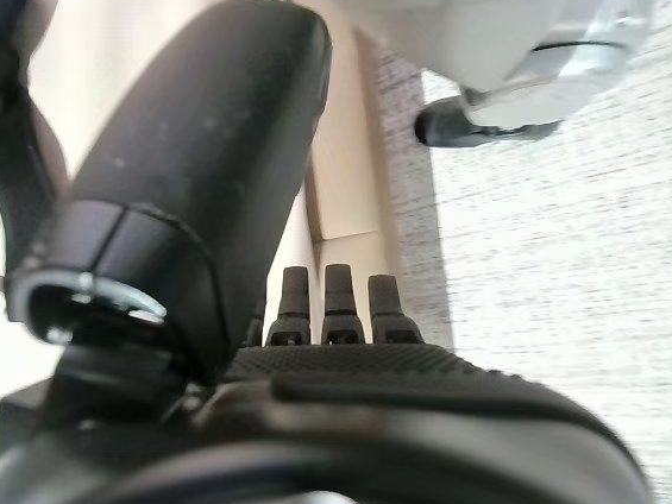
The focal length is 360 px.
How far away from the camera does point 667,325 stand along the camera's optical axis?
0.649 m

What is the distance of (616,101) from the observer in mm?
619

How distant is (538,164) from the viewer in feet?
2.209

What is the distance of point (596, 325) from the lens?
68.6 centimetres

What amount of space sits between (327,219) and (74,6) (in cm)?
34.8

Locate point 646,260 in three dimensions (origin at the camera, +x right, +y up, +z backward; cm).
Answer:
(49.5, -1.5, -64.5)

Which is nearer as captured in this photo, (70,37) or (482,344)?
(70,37)

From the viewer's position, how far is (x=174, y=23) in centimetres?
32.7

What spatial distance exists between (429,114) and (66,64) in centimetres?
57.6

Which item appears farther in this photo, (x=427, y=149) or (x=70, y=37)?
(x=427, y=149)

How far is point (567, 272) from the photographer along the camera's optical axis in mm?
688

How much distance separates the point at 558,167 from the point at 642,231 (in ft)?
0.530

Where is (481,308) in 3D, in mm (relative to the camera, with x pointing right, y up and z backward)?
(281, -110, -753)

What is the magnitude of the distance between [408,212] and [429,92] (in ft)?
0.740

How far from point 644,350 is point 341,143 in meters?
0.620

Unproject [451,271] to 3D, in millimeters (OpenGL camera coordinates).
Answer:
(227, -38, -759)

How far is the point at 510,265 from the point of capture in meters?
0.719

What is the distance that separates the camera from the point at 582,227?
0.669 m

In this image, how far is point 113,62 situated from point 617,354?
85.6 centimetres

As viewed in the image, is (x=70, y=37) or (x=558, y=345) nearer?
(x=70, y=37)

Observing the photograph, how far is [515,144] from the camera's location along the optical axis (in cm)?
67.9
